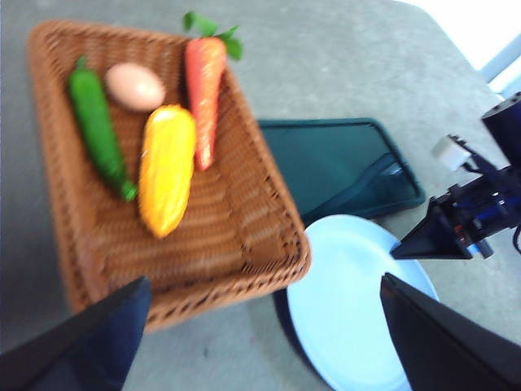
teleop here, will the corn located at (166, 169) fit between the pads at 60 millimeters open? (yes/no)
Yes
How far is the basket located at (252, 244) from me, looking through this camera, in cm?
36.5 centimeters
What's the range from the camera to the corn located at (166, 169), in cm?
32.6 centimeters
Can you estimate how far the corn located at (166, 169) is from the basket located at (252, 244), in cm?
11.1 centimeters
